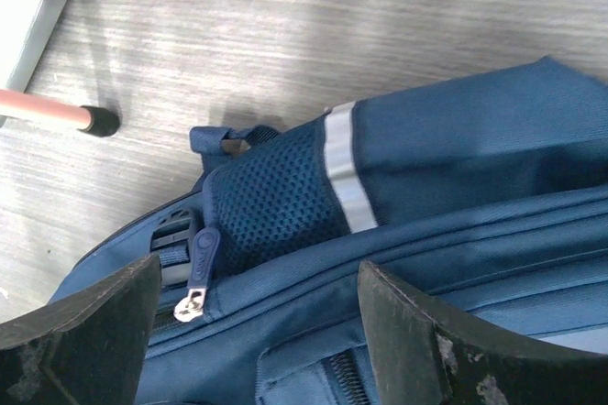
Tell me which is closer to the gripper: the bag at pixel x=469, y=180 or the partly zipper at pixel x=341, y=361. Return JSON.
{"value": "partly zipper"}
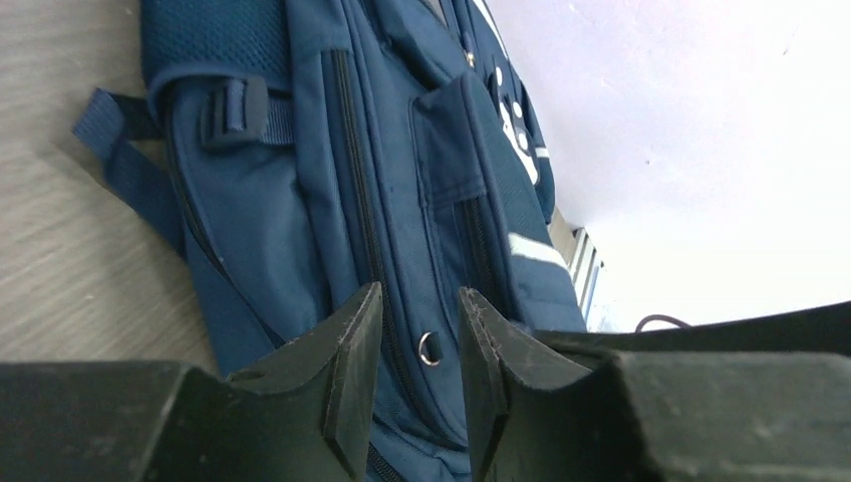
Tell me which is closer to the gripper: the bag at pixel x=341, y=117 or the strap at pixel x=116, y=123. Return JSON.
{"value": "bag"}
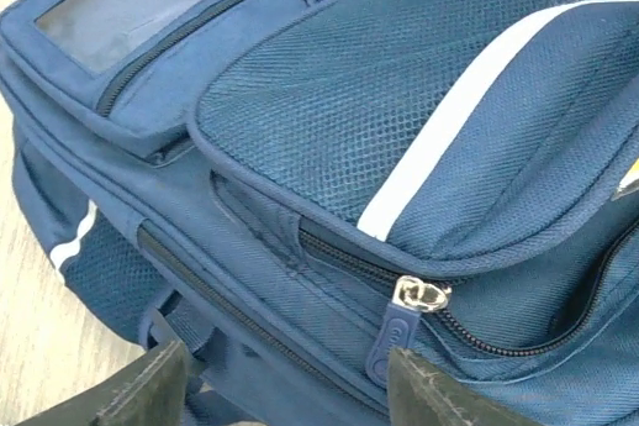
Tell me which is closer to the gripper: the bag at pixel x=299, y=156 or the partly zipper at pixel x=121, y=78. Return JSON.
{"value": "bag"}
